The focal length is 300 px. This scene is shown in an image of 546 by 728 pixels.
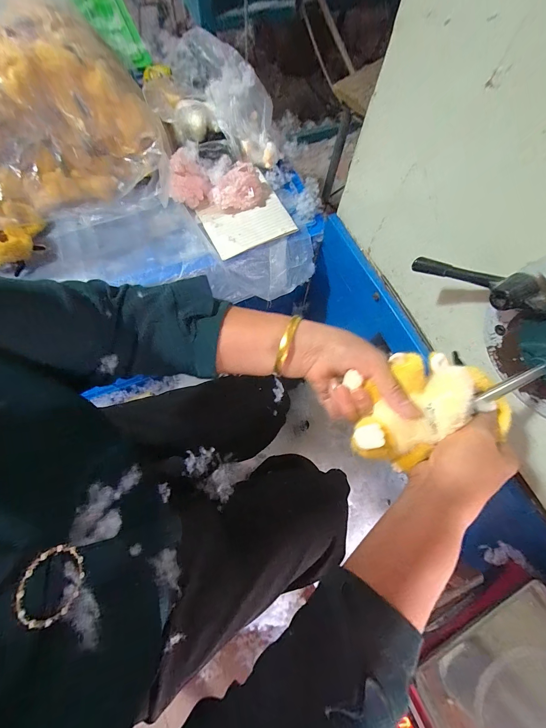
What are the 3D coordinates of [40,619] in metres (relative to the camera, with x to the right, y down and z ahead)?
(-0.122, 0.134, 0.158)

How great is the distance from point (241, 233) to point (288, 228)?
0.095m

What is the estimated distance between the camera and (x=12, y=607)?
0.149 m

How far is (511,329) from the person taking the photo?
0.367 metres

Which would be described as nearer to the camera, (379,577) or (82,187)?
(379,577)

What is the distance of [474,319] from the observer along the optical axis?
421 mm

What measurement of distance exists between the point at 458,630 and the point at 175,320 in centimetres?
53.5

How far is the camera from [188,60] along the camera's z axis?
656 mm

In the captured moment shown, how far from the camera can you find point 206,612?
368mm

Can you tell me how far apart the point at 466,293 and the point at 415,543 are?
0.346 metres

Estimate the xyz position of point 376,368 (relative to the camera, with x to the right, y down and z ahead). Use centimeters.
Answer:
(9.4, 0.4, 27.3)

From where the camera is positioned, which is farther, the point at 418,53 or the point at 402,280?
the point at 402,280

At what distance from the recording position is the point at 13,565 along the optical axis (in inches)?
6.04

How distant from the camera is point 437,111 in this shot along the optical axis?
0.361 metres

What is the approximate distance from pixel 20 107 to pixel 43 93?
0.052 m

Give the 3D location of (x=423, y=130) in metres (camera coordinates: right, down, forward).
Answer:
(0.191, -0.296, 0.385)

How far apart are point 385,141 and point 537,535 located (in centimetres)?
62.6

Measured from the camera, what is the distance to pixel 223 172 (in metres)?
0.583

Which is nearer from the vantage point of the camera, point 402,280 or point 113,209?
point 402,280

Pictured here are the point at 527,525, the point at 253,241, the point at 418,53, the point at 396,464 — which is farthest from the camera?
the point at 253,241

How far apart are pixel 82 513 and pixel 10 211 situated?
641 mm

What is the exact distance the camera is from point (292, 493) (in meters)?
0.453

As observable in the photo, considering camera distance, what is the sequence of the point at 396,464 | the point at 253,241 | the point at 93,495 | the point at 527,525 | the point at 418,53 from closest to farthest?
the point at 93,495 → the point at 396,464 → the point at 418,53 → the point at 527,525 → the point at 253,241
